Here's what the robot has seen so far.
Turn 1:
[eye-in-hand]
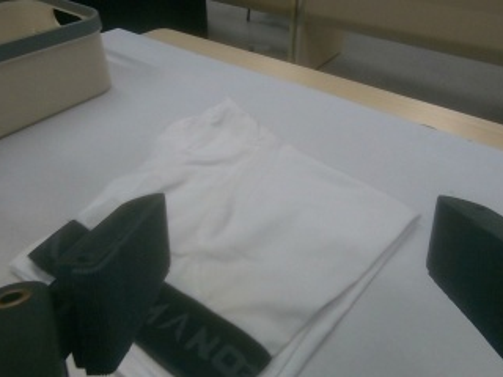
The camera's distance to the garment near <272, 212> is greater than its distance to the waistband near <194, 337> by 0.093 m.
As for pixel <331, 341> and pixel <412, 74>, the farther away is pixel <412, 74>.
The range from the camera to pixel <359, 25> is 1.542 m.
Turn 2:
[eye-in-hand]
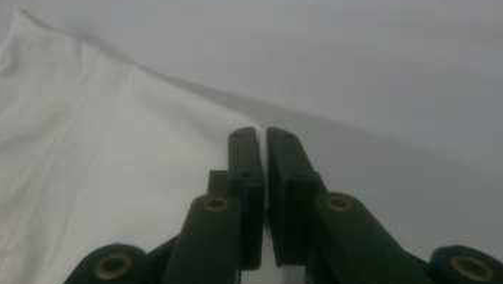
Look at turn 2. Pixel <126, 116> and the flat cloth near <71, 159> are 0.040 m apart.
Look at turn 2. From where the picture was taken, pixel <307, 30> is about 0.171 m away.
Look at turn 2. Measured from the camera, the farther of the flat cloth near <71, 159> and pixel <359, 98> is the flat cloth near <71, 159>.
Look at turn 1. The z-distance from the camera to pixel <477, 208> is 0.085 m.
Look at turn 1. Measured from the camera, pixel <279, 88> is 0.443 m away.
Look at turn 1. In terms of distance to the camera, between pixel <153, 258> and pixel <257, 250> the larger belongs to pixel <257, 250>.
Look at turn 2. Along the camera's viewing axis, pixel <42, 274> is 0.145 m out.
